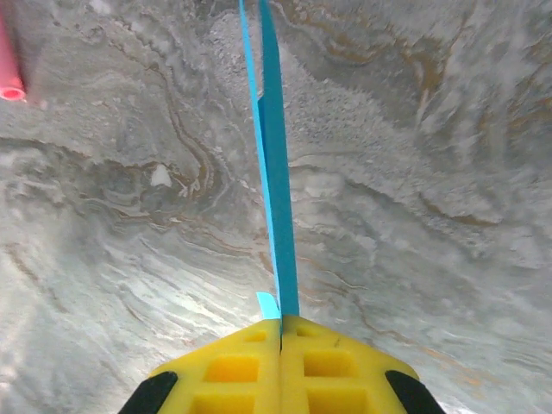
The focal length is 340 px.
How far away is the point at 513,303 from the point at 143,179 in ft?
0.850

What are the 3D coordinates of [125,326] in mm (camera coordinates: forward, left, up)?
(275, 125, -98)

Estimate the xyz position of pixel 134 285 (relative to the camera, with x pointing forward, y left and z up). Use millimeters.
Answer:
(273, 116, -64)

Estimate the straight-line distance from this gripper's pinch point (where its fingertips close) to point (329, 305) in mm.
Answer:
116

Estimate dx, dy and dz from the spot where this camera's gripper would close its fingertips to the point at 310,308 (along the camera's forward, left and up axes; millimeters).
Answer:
(114, -20, -27)

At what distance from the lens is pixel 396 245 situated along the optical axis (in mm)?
187

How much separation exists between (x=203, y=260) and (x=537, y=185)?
203 millimetres

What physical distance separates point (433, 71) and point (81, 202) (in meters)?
0.300

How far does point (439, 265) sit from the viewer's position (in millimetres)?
177

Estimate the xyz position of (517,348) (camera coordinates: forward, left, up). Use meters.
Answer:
(0.161, -0.116, -0.068)

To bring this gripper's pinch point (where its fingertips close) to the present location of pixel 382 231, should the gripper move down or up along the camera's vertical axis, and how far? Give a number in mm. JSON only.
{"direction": "up", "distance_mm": 22}

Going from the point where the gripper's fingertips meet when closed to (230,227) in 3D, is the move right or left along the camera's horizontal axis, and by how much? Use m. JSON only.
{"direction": "left", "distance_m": 0.033}

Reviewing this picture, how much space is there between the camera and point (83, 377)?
0.971 feet

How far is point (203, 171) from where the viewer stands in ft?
0.810

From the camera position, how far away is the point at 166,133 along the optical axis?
0.866ft

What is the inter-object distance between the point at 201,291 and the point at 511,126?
0.702 ft

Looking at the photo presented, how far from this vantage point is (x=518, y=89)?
16.5 cm

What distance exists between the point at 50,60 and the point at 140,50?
0.416 feet

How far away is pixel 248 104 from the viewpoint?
9.17 inches

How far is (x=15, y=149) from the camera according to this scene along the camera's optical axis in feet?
1.170

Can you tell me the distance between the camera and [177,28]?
264mm

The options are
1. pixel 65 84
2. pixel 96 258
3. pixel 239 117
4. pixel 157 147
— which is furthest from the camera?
pixel 65 84

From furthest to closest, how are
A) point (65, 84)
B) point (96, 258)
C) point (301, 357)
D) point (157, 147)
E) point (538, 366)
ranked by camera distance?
point (65, 84), point (96, 258), point (157, 147), point (538, 366), point (301, 357)

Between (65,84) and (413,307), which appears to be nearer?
(413,307)

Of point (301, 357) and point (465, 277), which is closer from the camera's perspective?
point (301, 357)

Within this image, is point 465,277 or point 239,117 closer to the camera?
point 465,277

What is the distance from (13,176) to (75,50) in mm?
152
